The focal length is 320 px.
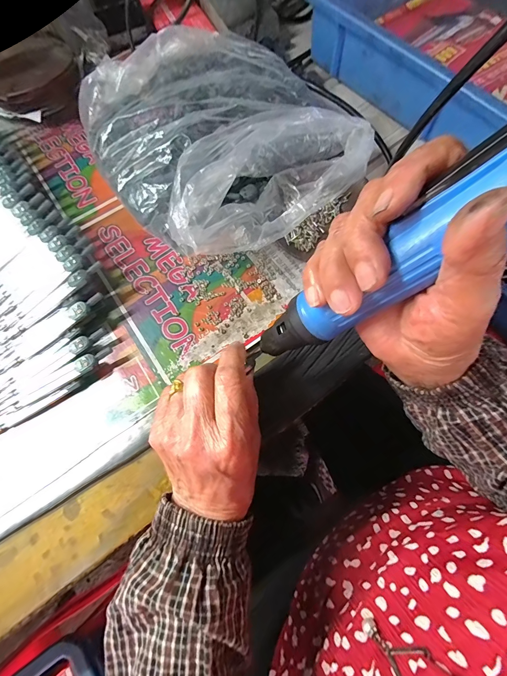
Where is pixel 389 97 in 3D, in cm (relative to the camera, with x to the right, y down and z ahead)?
(16.4, -28.8, 38.6)

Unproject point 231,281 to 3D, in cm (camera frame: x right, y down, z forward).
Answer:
(-2.2, -5.7, 32.4)

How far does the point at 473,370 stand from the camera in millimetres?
182

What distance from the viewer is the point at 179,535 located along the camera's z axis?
0.697 ft

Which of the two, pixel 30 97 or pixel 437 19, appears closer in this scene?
pixel 30 97

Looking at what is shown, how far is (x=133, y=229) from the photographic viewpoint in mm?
351

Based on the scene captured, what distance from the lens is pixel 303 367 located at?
28.3cm

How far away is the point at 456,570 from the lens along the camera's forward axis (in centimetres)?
20.9

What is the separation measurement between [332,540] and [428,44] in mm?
651

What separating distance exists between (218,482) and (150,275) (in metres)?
0.22

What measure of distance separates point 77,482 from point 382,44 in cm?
51.3

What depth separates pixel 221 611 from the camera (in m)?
0.20

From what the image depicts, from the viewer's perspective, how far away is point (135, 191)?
1.106ft

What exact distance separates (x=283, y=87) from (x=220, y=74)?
70mm

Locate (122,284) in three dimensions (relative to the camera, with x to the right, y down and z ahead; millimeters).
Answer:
(-134, -55, 329)

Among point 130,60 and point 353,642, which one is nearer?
point 353,642

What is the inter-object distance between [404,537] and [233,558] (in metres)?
0.15

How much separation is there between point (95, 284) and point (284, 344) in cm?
22.6

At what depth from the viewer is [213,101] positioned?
0.33 metres

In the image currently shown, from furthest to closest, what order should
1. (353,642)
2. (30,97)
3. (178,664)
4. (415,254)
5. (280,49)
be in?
(280,49) > (30,97) > (353,642) > (178,664) > (415,254)

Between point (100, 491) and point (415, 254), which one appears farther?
point (100, 491)

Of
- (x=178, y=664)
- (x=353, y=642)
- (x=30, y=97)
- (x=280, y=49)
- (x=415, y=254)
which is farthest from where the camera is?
(x=280, y=49)

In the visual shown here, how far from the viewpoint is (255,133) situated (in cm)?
30.9
